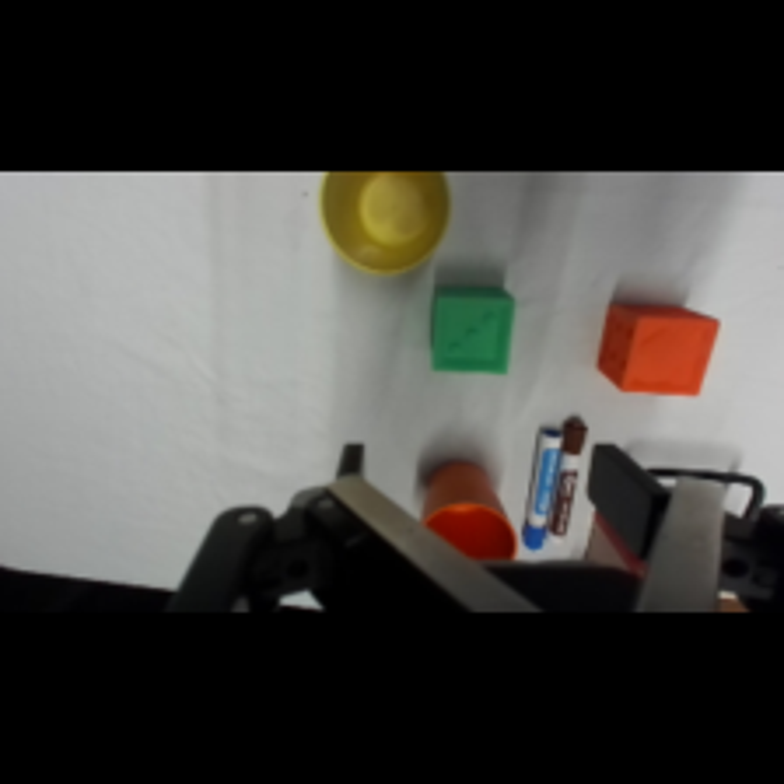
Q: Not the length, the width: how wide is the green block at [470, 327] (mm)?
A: 52 millimetres
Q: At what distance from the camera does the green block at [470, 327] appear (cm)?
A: 30 centimetres
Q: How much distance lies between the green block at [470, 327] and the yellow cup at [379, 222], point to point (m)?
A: 0.11 metres
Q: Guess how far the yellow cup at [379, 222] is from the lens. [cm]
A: 33 centimetres
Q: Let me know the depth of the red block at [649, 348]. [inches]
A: 12 inches
